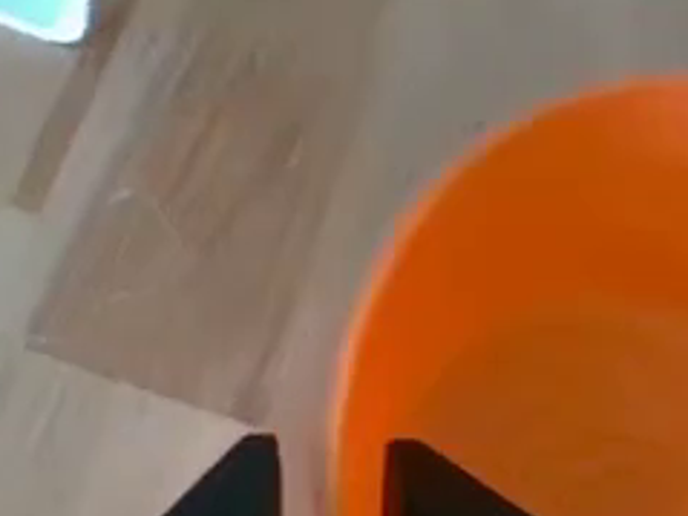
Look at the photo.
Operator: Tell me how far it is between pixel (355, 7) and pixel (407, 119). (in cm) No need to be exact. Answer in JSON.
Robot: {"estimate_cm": 2}
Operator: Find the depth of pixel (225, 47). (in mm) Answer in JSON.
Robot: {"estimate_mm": 153}
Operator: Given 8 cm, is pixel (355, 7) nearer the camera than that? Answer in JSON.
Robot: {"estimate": false}
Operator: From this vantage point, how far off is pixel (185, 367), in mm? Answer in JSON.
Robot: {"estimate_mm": 128}
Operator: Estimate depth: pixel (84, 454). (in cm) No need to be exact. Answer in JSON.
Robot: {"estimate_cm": 12}
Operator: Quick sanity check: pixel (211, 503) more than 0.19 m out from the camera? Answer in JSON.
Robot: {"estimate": false}
